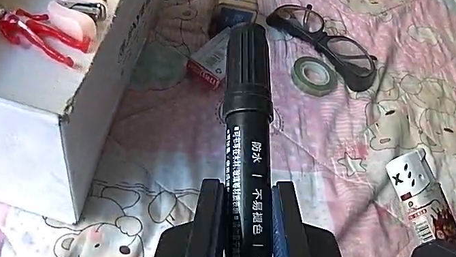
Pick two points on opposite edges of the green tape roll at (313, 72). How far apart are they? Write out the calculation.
Actual size ~ 5.2 cm
Edges: (296, 58), (330, 93)
Size in pixels = sqrt((330 - 296)**2 + (93 - 58)**2) = 49 px
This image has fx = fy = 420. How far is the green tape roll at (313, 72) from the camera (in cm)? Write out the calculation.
Distance from the camera = focal length * actual size / size in pixels = 420 * 5.2 / 49 = 44.6 cm
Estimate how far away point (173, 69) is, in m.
0.40
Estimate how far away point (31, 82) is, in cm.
34.0
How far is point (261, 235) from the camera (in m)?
0.11
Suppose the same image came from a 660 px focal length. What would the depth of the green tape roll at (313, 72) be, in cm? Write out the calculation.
Distance from the camera = focal length * actual size / size in pixels = 660 * 5.2 / 49 = 70.0 cm
